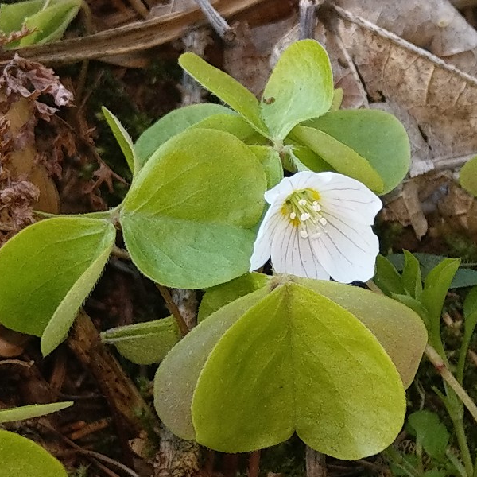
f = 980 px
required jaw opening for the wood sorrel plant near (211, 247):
2.2 inches
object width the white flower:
0.6 inches
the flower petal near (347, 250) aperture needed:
0.3 inches
